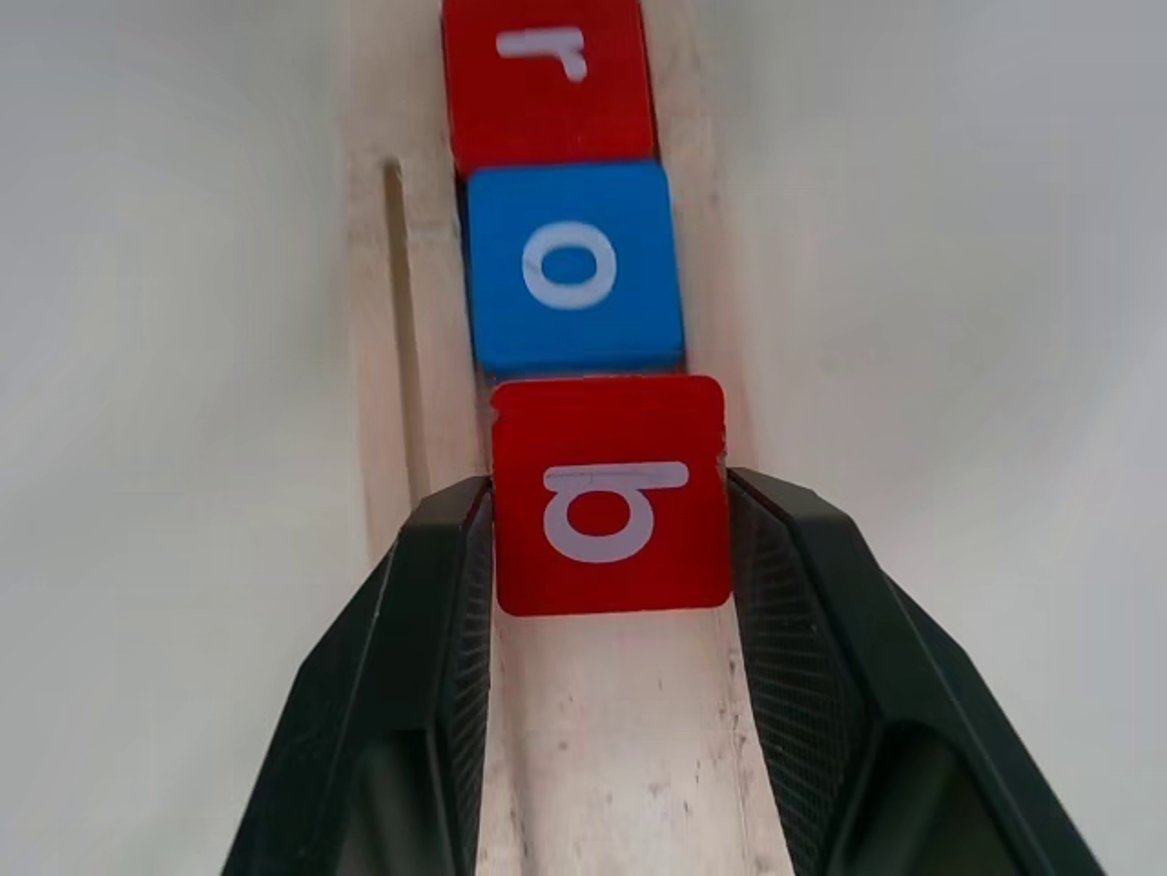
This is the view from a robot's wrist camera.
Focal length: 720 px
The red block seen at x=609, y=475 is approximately 3cm in width.
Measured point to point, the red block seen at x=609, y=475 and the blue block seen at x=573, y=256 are 4cm apart.
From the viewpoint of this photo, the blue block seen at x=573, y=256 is 11cm away.
